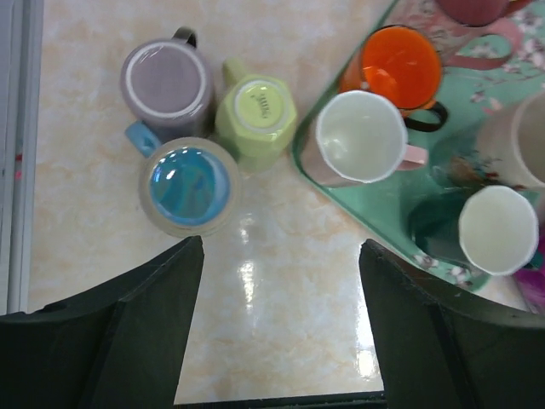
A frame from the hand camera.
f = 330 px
Query: If the mauve mug near (167, 85) were spun around to face directly away from the green mug near (256, 117), which side of the picture would it be facing, right or left?
Result: left
Query: If a reach ended at the mauve mug near (167, 85) instead of the floral mug near (451, 23), which way must the arm go to fix it, left or right?
Result: right
Query: If I add a logo on one half, which half makes it overlap the part of the tray near (472, 94), left or right?
Result: right
Query: Sliding the tray near (472, 94) straight sideways out of the frame, which way is the shorter trip, left or right?
Result: right
